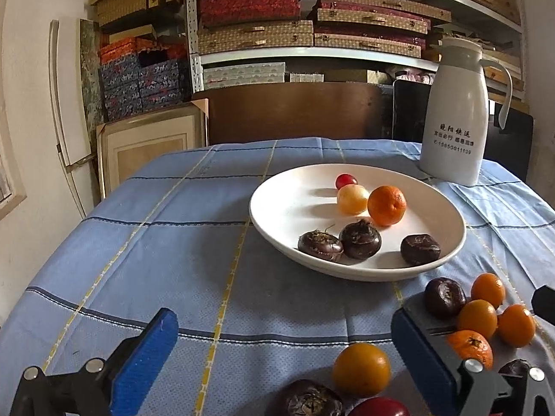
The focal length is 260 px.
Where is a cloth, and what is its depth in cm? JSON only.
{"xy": [175, 241], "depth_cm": 30.4}
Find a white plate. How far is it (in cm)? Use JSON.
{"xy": [293, 202], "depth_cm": 35.0}
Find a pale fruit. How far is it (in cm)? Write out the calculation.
Location: (352, 196)
Edges: (352, 184), (352, 215)
Size in pixels = 215 - 184 = 31 px
Real size ~ 3.9 cm
Depth = focal length * real size / size in pixels = 260 * 3.9 / 31 = 32.7 cm
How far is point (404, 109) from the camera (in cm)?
103.6
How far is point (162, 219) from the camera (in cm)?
34.6
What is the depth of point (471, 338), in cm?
13.4
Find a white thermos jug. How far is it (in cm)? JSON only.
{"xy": [456, 121], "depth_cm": 37.4}
